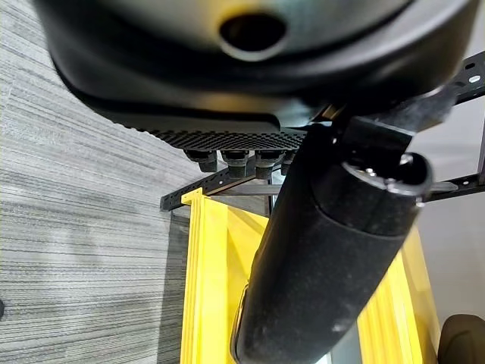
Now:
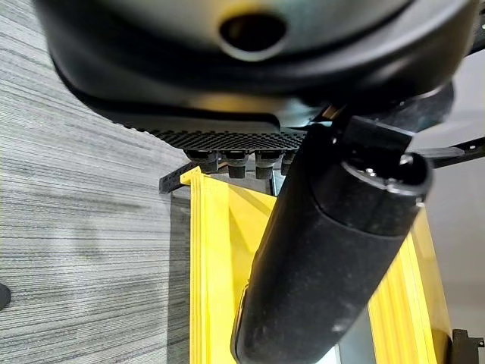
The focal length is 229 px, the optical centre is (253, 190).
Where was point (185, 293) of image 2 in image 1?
[178, 314]
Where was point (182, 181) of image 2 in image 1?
[183, 201]
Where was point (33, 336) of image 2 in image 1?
[22, 352]
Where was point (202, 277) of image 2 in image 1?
[197, 299]
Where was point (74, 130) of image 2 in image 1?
[83, 148]
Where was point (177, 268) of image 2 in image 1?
[172, 288]
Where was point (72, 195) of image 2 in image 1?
[74, 210]
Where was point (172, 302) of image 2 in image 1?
[164, 323]
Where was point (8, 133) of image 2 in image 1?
[19, 148]
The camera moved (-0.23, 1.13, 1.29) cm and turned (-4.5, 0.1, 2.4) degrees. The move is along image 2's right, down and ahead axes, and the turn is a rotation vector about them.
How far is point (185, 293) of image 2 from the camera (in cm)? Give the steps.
In image 1: (178, 314)
Lens distortion: small
With the camera's turn undone = (178, 314) rotated by (4.5, -0.1, -2.4) degrees = (185, 295)
Parallax in y = 295 - 293 = 2 px, too small to triangulate
Estimated depth ≈ 65.3 cm
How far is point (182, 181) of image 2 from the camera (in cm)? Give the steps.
In image 1: (183, 201)
Lens distortion: small
With the camera's turn undone = (183, 201) rotated by (4.5, -0.1, -2.4) degrees = (183, 186)
Parallax in y = 186 - 181 = 5 px, too small to triangulate
Estimated depth ≈ 59.0 cm
